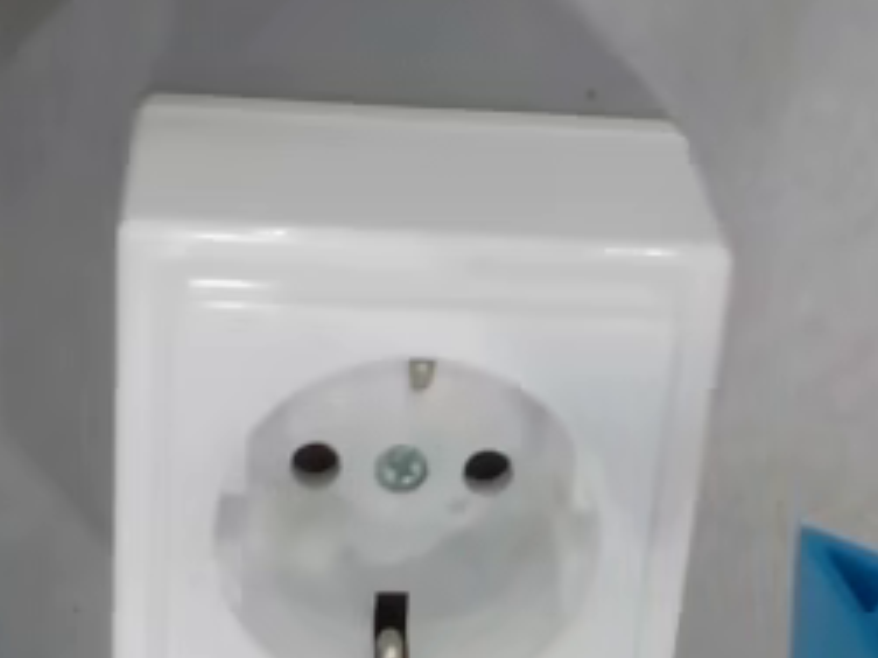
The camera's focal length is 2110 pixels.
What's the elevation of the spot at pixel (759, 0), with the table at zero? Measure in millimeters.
It's 0 millimetres up.
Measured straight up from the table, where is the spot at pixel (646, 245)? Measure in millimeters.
Its height is 43 millimetres.
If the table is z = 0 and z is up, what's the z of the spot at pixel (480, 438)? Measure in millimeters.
It's 34 millimetres up.
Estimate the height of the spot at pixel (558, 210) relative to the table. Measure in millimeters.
Its height is 34 millimetres.
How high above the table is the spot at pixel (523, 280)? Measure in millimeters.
Its height is 46 millimetres.
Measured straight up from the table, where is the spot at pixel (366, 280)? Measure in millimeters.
Its height is 47 millimetres.
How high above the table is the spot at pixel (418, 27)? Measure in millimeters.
It's 0 millimetres up.
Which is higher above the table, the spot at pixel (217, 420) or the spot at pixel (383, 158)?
The spot at pixel (217, 420) is higher.
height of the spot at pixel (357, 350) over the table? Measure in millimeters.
Its height is 47 millimetres.
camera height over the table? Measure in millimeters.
The camera is at 245 millimetres.
